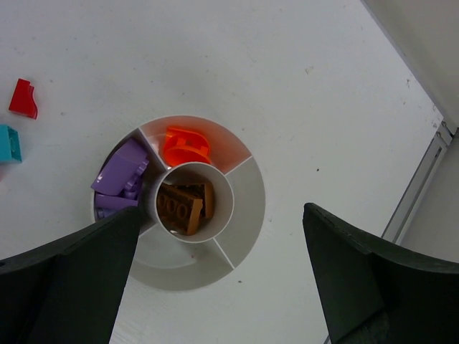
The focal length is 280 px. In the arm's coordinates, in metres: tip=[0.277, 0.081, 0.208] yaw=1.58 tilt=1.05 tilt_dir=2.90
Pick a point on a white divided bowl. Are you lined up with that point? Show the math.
White divided bowl: pixel (171, 261)
Where the gripper would land if lowered straight down: (175, 210)
Gap right in the image ≈ 0.009 m
Gap up in the image ≈ -0.054 m
Image right, in the arm's axes = (cos(yaw), sin(yaw)) = (cos(1.58), sin(1.58)) = (-0.009, 1.000)
Image up, in the arm's axes = (-sin(yaw), cos(yaw)) = (-1.000, -0.009)
Move = gap right · image right + gap up · image up = 0.009 · (-0.009, 1.000) + (-0.054) · (-1.000, -0.009) = (0.054, 0.009) m
Goal = tip + move = (0.277, 0.081) + (0.054, 0.009) = (0.331, 0.090) m
Distance to move = √(0.054² + 0.009²) = 0.055 m
Lined up (within 0.02 m)? 0.055 ≥ 0.02, so no
